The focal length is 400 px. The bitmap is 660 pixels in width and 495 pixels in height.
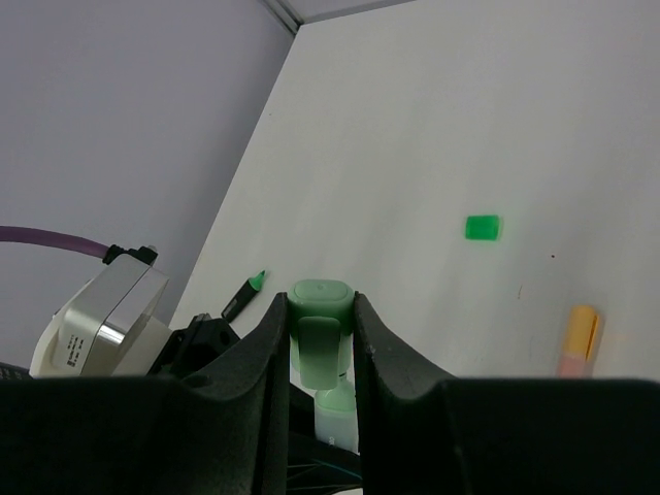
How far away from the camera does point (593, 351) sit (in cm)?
33.0

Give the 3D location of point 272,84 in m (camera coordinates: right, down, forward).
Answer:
(-0.112, -0.335, 0.817)

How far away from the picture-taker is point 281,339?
10.1 centimetres

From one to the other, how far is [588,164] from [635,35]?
14.6cm

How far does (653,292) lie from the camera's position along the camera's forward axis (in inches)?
12.83

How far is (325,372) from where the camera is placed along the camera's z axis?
0.15 meters

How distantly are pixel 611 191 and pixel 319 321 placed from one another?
1.190 feet

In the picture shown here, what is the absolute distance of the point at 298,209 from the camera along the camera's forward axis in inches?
23.61

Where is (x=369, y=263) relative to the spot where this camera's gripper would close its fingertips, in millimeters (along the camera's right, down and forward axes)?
(53, -3, 347)

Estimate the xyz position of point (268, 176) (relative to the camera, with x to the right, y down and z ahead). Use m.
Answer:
(-0.098, -0.119, 0.667)

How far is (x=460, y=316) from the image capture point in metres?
0.41

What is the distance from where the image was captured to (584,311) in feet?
1.10

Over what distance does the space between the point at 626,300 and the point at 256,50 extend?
0.72 meters

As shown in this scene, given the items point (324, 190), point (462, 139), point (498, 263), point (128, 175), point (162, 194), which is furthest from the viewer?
point (162, 194)

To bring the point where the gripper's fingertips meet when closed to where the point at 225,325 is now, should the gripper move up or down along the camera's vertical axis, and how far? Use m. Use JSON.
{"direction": "down", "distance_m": 0.021}

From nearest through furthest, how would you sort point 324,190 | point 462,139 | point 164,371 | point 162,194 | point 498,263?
1. point 164,371
2. point 498,263
3. point 462,139
4. point 324,190
5. point 162,194

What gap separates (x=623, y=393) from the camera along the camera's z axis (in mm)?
34

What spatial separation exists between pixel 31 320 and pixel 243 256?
1.063ft

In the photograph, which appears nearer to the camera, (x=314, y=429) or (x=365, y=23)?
(x=314, y=429)

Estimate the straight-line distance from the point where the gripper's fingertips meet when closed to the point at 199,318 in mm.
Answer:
109

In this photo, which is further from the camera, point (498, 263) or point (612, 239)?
point (498, 263)

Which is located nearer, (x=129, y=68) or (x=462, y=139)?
(x=462, y=139)

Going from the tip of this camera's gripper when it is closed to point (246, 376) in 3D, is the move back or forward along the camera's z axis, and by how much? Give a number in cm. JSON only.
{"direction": "back", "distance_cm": 7.1}

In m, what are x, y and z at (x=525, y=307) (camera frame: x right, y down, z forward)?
(0.186, 0.056, 0.378)

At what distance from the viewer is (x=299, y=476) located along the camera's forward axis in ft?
0.69

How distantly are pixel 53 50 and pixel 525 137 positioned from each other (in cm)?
61.5

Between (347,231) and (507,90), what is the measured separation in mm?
254
